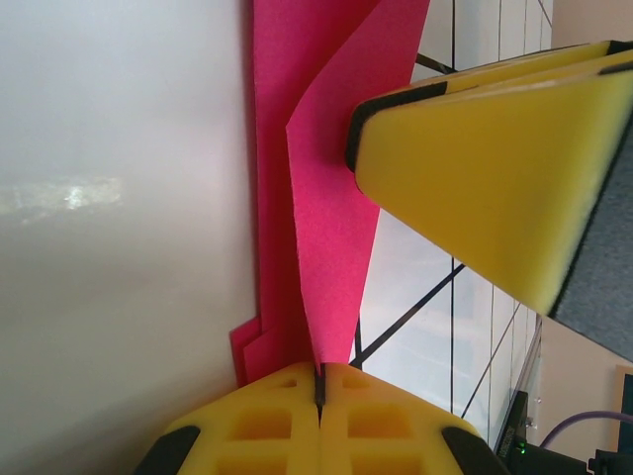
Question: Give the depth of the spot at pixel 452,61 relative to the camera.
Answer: 18.2 cm.

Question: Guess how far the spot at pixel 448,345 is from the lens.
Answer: 21.0 cm.

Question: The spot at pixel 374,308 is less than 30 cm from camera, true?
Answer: Yes.

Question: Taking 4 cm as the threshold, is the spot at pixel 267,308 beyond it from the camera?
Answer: Yes.

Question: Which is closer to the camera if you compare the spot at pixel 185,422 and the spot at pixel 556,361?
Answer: The spot at pixel 185,422.

